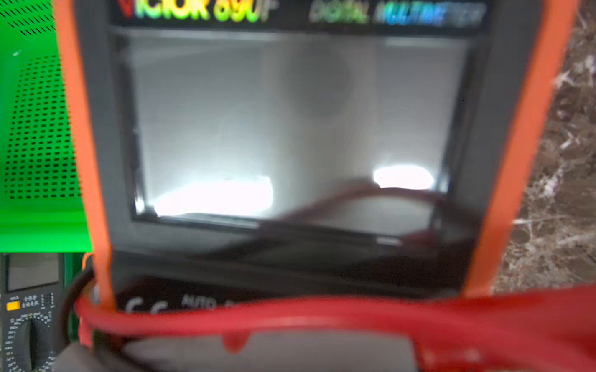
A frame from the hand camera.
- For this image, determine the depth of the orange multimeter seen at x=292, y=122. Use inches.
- ~2.2 inches
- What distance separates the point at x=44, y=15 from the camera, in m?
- ~0.289 meters
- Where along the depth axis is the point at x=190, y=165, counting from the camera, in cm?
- ~5.8 centimeters
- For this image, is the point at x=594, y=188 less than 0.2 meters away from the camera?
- nope
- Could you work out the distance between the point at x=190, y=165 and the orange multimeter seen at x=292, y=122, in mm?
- ~23 millimeters
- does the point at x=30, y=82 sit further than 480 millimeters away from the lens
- nope
